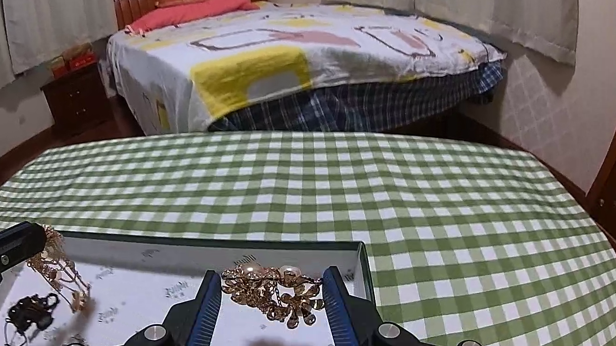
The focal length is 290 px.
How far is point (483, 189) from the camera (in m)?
0.263
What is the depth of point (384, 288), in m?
0.183
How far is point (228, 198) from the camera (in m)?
0.286
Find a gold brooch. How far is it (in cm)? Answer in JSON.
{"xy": [251, 284], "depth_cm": 11.6}
